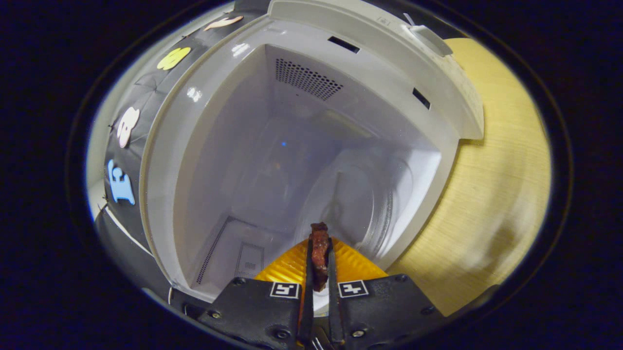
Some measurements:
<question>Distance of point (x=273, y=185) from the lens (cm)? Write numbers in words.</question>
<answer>thirty-six centimetres</answer>
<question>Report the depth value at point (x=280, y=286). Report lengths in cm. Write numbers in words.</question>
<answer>six centimetres</answer>
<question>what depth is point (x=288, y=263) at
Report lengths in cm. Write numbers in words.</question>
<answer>ten centimetres</answer>
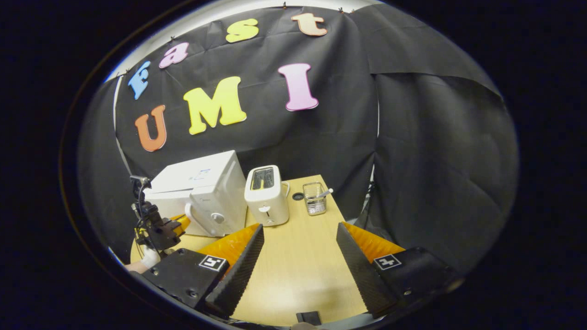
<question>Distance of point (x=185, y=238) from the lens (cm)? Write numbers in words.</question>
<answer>forty-three centimetres</answer>
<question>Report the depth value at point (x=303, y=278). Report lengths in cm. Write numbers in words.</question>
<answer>thirty centimetres</answer>
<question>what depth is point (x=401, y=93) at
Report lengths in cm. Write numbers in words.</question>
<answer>fifty-one centimetres</answer>
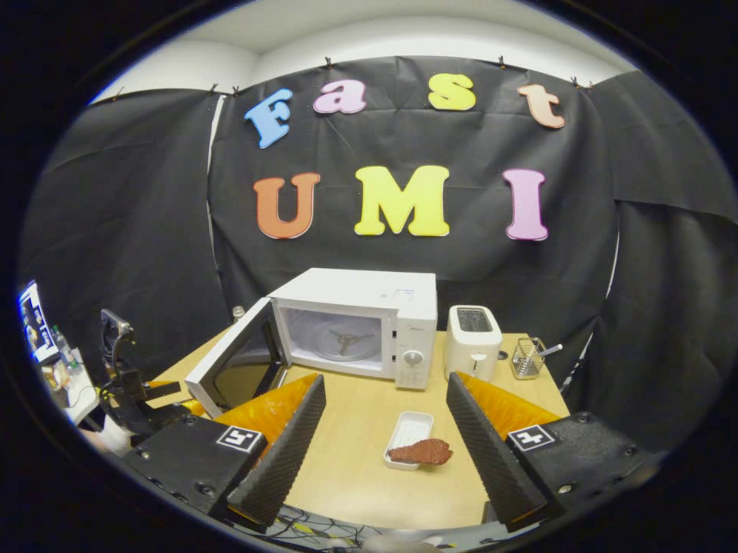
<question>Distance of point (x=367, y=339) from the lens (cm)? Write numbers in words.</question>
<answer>seventy-three centimetres</answer>
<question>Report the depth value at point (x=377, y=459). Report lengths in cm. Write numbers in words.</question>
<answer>thirty-five centimetres</answer>
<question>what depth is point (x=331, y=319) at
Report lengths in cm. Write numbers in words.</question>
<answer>eighty-two centimetres</answer>
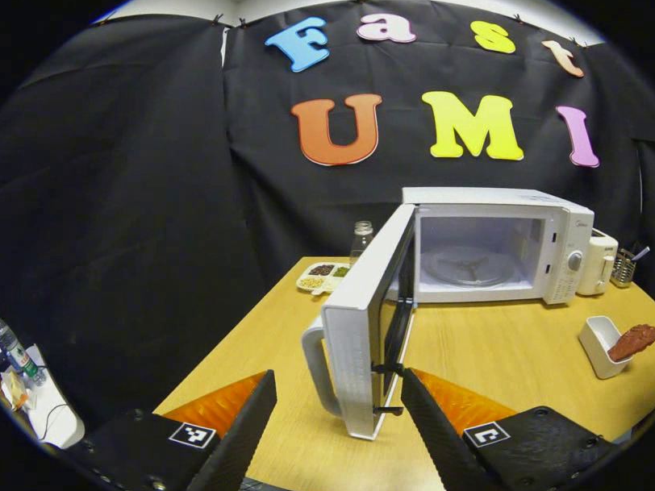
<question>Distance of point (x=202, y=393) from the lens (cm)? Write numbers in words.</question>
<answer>thirty-one centimetres</answer>
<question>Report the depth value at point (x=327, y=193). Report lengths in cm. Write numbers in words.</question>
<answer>eighty-five centimetres</answer>
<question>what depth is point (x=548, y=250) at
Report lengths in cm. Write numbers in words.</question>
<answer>thirty-seven centimetres</answer>
